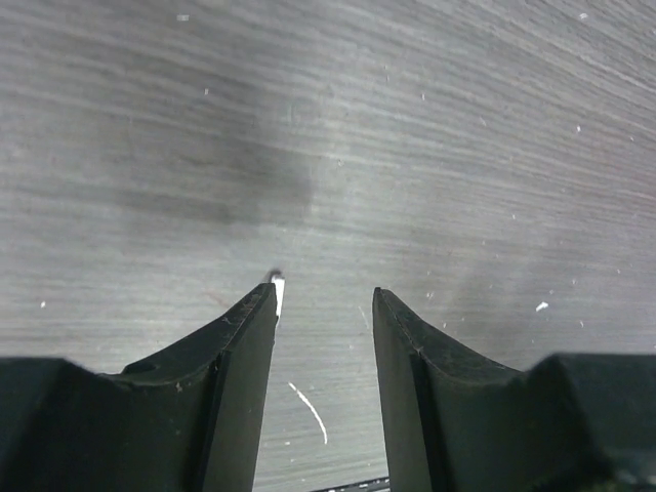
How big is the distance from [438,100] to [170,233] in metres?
0.120

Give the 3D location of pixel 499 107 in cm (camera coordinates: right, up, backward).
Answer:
(7.6, 6.2, -17.6)

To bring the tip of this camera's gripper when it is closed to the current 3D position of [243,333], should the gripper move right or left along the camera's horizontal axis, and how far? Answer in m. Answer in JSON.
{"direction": "left", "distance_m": 0.018}

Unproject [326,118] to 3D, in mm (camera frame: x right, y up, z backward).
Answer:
(-1, 49, -152)

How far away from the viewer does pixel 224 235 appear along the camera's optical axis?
16.4 centimetres

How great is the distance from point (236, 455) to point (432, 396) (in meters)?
0.046

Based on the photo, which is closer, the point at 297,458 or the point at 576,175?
the point at 576,175

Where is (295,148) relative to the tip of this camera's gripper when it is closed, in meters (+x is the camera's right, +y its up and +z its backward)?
(-0.010, 0.055, -0.005)

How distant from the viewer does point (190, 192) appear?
149mm

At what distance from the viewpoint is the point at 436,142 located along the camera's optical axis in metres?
0.175

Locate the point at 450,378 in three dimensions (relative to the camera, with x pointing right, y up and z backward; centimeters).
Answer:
(1.9, -2.0, -6.2)

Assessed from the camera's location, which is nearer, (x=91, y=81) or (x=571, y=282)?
(x=91, y=81)

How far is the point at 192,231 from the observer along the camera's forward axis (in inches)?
6.22

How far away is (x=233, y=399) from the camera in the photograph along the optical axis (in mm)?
82

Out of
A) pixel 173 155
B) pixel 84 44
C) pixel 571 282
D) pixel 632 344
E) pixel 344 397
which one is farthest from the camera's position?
pixel 632 344

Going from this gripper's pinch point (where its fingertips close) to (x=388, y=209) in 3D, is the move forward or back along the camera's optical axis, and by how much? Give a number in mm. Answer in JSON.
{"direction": "forward", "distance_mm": 37}

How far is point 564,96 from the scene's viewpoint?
0.186 metres

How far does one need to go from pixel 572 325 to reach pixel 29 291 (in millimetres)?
346

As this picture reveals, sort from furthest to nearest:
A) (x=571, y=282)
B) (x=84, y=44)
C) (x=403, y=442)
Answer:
(x=571, y=282)
(x=84, y=44)
(x=403, y=442)

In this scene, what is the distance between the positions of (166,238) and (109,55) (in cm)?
6.5

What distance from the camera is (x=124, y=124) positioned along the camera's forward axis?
0.129 metres

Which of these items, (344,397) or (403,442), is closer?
(403,442)

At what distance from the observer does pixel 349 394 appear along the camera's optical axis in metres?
0.256

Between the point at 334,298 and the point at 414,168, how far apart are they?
7.5 cm

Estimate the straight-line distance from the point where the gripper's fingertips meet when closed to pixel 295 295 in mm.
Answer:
48

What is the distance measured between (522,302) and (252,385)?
0.223 meters

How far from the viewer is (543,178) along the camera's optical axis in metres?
0.211
